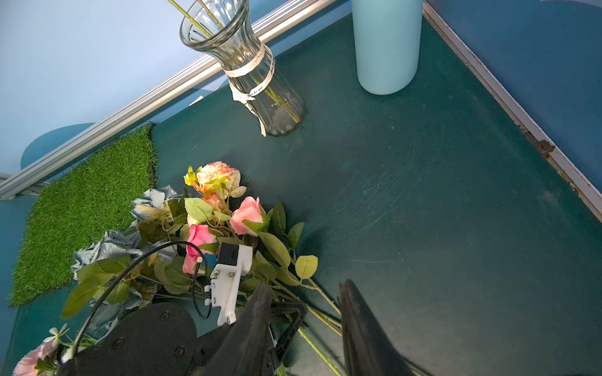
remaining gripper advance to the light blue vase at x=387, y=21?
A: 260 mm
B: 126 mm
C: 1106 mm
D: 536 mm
A

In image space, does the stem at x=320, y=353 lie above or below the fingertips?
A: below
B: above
A

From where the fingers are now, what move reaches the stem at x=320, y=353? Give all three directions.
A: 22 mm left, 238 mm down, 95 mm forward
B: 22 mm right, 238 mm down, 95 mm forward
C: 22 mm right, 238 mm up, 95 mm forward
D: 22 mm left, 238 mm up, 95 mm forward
B

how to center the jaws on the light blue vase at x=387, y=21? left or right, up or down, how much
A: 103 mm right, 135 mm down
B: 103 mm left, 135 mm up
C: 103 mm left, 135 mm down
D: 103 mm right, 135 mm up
D

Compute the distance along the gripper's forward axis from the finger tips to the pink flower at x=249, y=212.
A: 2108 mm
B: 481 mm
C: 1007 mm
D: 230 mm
D

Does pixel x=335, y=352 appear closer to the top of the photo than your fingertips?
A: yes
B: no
B

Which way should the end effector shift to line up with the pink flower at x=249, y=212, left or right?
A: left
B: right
A

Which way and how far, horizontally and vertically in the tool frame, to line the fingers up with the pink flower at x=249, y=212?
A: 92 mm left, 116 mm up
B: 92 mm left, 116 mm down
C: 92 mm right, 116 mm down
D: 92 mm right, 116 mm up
B

